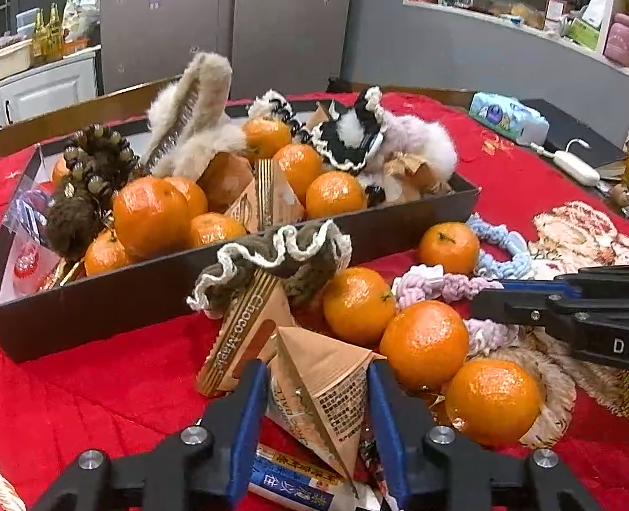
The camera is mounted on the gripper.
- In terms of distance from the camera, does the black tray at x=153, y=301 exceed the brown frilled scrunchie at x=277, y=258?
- yes
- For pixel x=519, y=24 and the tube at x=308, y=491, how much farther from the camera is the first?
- 0.582 metres
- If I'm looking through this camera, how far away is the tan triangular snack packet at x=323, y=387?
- 0.104 metres
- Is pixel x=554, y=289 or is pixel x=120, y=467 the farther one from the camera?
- pixel x=554, y=289
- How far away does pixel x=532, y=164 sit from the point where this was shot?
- 0.415 metres
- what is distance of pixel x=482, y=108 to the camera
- 0.593 metres
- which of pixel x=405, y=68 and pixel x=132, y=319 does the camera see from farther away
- pixel x=405, y=68
